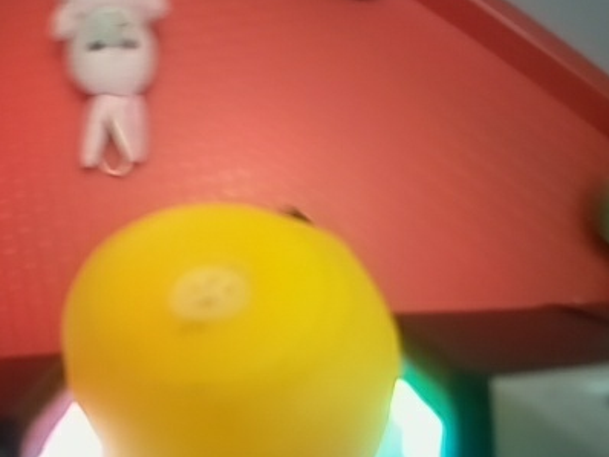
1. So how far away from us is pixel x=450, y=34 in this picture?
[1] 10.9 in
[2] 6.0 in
1
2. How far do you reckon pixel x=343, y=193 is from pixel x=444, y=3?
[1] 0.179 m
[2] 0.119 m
2
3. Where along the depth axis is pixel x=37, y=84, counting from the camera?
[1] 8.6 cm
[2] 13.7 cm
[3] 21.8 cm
3
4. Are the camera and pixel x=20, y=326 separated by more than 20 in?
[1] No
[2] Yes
1
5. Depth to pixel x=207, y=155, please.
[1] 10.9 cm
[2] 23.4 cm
2
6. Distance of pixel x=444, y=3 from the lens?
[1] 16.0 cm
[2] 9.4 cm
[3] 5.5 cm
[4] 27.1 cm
4
